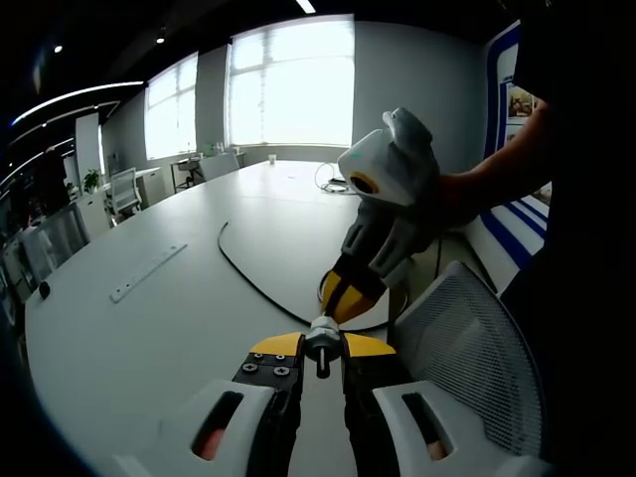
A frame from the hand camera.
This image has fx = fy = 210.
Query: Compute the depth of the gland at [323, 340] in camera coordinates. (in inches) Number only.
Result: 4.2
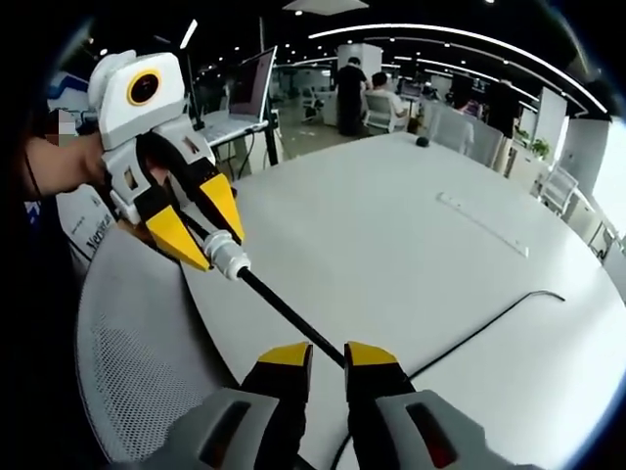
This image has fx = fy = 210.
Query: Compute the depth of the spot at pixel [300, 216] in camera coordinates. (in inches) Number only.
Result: 16.5
